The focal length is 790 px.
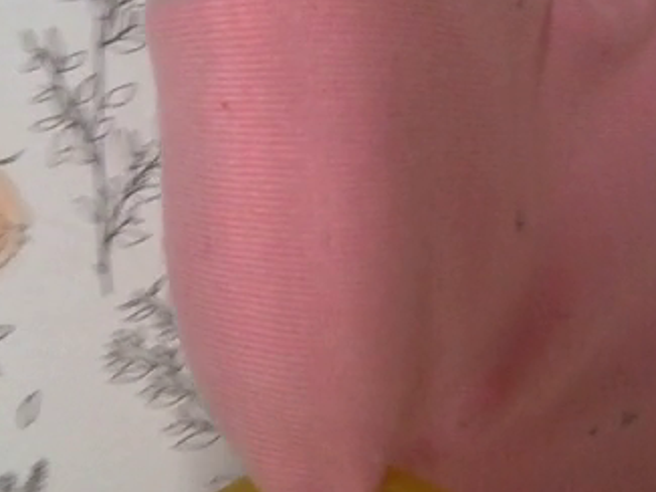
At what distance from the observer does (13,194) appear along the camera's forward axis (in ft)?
0.382

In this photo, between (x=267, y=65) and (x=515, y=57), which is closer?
(x=267, y=65)

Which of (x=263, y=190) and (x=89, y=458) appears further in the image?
(x=89, y=458)

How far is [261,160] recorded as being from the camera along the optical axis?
0.071 meters

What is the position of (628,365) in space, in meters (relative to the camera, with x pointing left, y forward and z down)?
(-0.050, 0.133, 0.020)

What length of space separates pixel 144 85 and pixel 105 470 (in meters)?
0.061

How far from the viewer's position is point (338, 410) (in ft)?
0.245

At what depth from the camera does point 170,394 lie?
0.414 feet

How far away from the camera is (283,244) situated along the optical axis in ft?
0.235

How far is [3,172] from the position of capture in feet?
0.380

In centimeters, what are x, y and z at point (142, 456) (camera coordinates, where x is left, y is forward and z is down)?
(3.0, 12.6, 3.4)

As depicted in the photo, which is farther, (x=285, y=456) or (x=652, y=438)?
(x=652, y=438)

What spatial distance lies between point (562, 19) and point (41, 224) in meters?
0.087

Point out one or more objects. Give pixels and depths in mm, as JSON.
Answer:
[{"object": "cloth", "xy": [570, 190], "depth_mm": 128}]

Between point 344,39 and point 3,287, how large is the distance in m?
0.073

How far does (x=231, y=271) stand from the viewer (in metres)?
0.072

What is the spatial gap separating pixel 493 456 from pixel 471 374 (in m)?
0.015

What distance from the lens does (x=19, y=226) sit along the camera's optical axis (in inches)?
4.62
